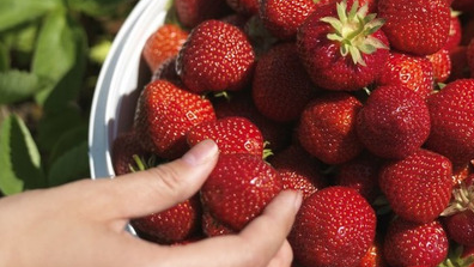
Q1. depth of the ripe red strawberry located at column 342, row 46
A rough figure will do. Reply in plain English.
A1. About 58 cm from the camera.

Q2. So how far away from us is point column 169, row 175 in this picture? A rough figure will do. Reply in plain English.
A2. Around 54 cm.

Q3. Give me the range from the camera to point column 374, row 132. A rough figure will do. Reply in plain English.
A3. 58 cm or so.

Q4. Estimate depth: point column 292, row 0. A rough figure will do. Reply in plain English.
A4. Around 62 cm.

Q5. Camera distance of point column 206, row 76? A rough figure will do. Reply in plain English.
A5. The depth is 61 cm.

